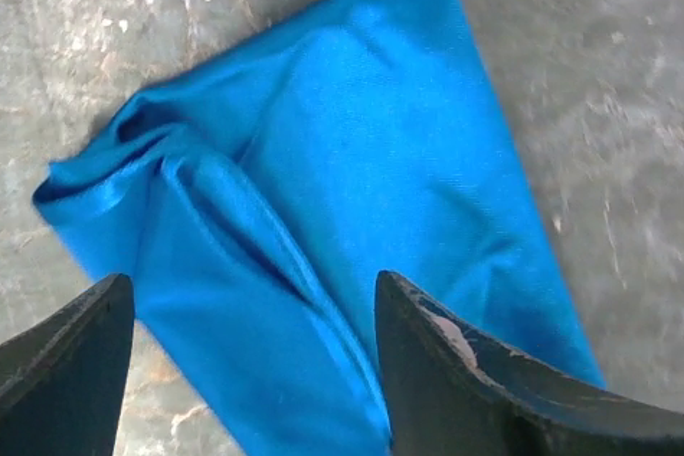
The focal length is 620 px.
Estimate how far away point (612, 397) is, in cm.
8.1
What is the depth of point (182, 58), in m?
0.23
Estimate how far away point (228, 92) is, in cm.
22.4
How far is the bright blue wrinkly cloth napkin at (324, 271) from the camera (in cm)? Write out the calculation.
True span ≈ 16.2 cm
Edge pixels: (186, 377), (508, 132)
Span in the image = √((508 − 186)² + (377 − 132)²) = 405 px
Distance from the camera = focal length × true span / span in the image = 620 × 16.2 / 405 = 24.8 cm
